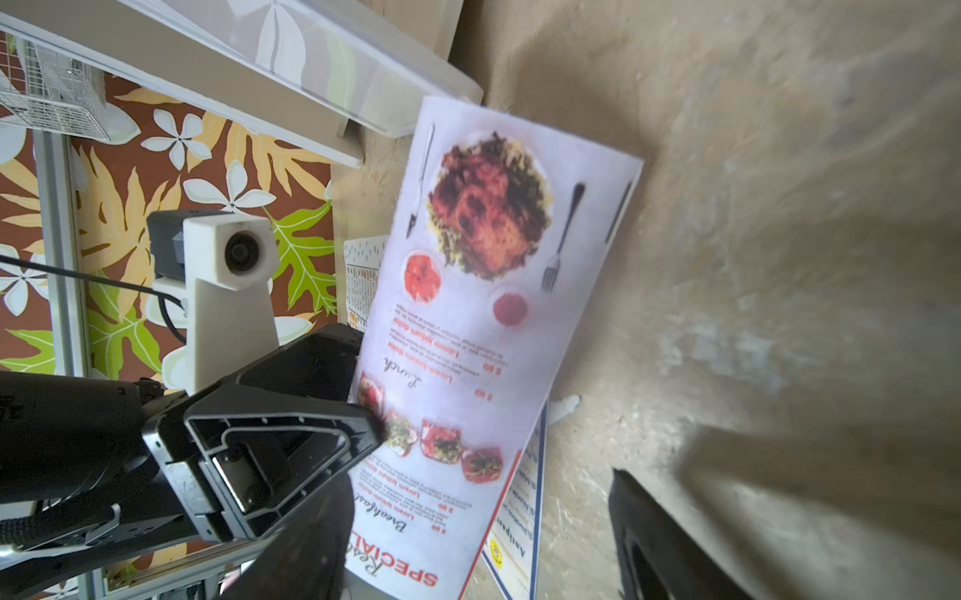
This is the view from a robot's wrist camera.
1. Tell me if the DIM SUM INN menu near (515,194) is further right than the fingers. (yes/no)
yes
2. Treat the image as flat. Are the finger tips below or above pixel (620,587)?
above
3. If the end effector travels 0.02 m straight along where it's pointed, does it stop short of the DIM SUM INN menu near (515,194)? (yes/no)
yes
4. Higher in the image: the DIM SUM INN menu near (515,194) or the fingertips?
the DIM SUM INN menu near (515,194)
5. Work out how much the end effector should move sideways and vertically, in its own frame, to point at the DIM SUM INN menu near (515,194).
0.011 m right, then 0.068 m up
